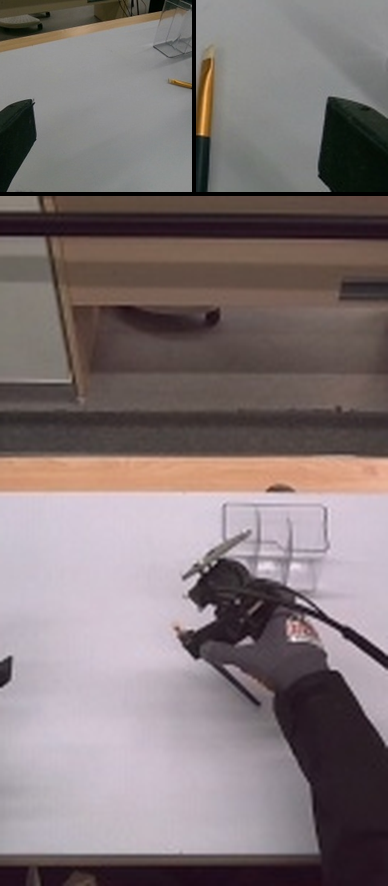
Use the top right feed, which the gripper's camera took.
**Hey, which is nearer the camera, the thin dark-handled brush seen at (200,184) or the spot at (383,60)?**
The thin dark-handled brush seen at (200,184) sits closer.

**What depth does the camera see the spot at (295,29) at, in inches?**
Maybe 6.9 in.

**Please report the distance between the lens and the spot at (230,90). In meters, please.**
The depth is 0.159 m.

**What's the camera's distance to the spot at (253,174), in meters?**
Close to 0.153 m.

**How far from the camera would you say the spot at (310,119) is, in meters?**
About 0.167 m.

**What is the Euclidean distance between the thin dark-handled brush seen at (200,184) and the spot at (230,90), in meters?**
Around 0.043 m, point to point.

